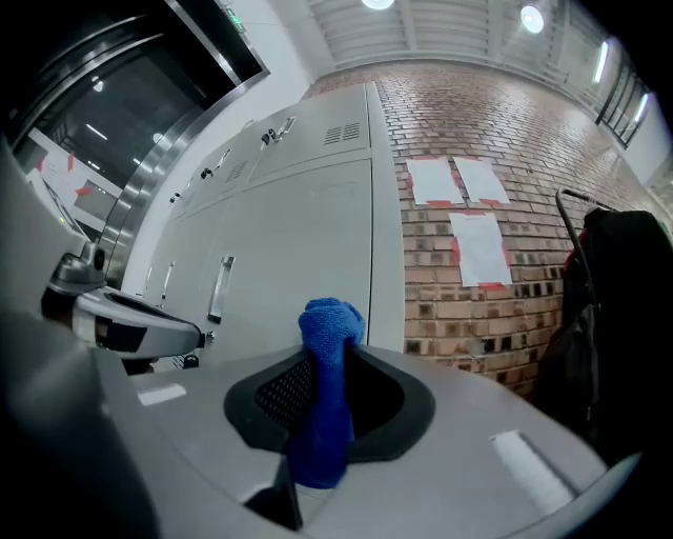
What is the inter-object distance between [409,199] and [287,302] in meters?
0.670

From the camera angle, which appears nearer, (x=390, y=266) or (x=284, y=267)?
(x=390, y=266)

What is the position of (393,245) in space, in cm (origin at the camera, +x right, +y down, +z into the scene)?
(5.6, -2.1, 14.9)

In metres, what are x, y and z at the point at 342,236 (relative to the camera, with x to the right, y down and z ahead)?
(0.006, -0.034, 0.172)

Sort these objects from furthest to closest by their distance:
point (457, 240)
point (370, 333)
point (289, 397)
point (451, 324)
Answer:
point (457, 240), point (451, 324), point (370, 333), point (289, 397)

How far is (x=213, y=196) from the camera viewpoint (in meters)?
0.341

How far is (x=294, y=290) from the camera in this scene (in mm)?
170

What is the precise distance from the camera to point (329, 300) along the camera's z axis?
0.353ft

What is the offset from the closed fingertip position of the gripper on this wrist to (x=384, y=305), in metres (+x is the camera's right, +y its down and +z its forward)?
(0.049, -0.019, 0.028)

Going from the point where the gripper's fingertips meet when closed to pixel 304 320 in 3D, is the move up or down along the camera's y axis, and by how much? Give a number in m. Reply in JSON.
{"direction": "up", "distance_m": 0.019}

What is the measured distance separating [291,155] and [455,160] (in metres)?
0.829

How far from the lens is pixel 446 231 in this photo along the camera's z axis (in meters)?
0.532

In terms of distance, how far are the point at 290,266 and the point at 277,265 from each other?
0.021 m

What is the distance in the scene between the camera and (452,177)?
0.583 m

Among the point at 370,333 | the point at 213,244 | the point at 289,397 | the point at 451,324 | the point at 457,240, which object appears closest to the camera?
the point at 289,397

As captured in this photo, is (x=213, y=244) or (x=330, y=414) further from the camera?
(x=213, y=244)

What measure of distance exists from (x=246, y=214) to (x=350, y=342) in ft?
0.881

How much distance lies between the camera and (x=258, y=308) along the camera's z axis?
17.8cm

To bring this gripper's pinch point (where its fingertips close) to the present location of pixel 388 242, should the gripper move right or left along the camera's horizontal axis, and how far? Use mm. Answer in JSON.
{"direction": "right", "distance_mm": 58}

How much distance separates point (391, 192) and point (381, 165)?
5.2 cm

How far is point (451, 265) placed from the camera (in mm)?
492

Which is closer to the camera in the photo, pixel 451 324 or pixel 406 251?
pixel 451 324

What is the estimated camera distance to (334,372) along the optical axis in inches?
3.32

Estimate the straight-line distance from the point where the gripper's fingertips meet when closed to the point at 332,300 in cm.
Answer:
3.0

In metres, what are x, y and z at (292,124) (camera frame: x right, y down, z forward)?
(-0.119, -0.386, 0.337)

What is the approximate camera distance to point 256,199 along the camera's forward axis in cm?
25.6

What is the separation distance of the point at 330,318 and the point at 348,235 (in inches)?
3.99
